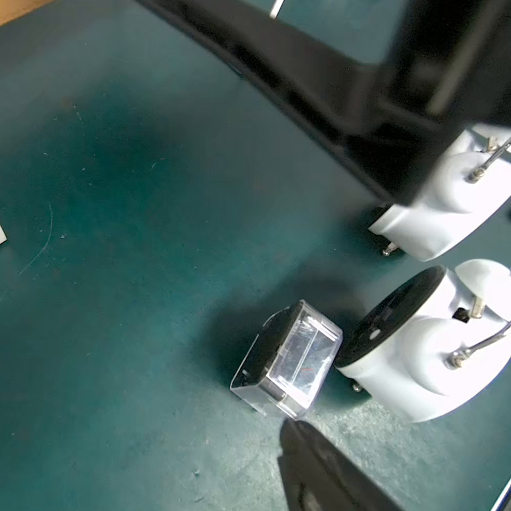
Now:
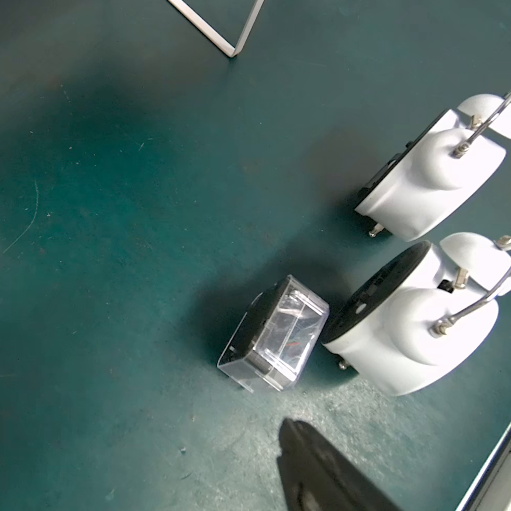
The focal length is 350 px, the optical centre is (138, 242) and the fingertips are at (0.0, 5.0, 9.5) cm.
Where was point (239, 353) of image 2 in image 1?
[253, 378]
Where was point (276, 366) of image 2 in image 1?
[289, 393]
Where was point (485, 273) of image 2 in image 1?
[502, 304]
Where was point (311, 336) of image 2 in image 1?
[324, 361]
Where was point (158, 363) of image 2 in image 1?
[171, 384]
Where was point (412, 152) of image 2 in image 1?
[426, 173]
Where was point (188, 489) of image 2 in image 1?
out of view
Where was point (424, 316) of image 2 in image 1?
[440, 347]
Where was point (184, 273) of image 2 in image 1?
[197, 294]
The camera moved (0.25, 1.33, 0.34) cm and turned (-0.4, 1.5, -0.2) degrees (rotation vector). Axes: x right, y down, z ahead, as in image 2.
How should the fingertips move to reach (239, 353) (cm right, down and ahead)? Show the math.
In image 1: (253, 378)
Lens distortion: small
Without the rotation = (253, 378) rotated by (0.4, -1.5, 0.2) degrees = (242, 374)
Disparity in y = 374 - 353 = 21 px
Pixels from centre = 374 - 242 = 132 px
Depth = (focal length * move down - pixels from centre * move ahead) / disparity = (350 * 1.33 - 132 * 0.34) / 21 = (465.5 - 44.88) / 21 = 420.62 / 21 = 20.0 cm
Right of the camera: about 5.8 cm
Down from the camera: about 5.9 cm
From the fingertips = (right, down, depth) - fingertips = (5.8, 5.9, 20.0) - (0.0, 5.0, 9.5) = (5.8, 0.9, 10.5) cm
Would the fingertips close on that exact spot? no
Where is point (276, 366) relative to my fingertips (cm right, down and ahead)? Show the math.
In image 1: (289, 393)
Lens distortion: small
Without the rotation = (289, 393) rotated by (0.4, -1.5, 0.2) degrees = (277, 389)
Disparity in y = 389 - 366 = 23 px
Pixels from centre = 389 - 242 = 147 px
Depth = (focal length * move down - pixels from centre * move ahead) / disparity = (350 * 1.33 - 147 * 0.34) / 23 = (465.5 - 49.98) / 23 = 415.52 / 23 = 18.1 cm
Right of the camera: about 7.2 cm
Down from the camera: about 6.0 cm
From the fingertips = (right, down, depth) - fingertips = (7.2, 6.0, 18.1) - (0.0, 5.0, 9.5) = (7.2, 1.0, 8.6) cm
Would the fingertips close on that exact spot? no
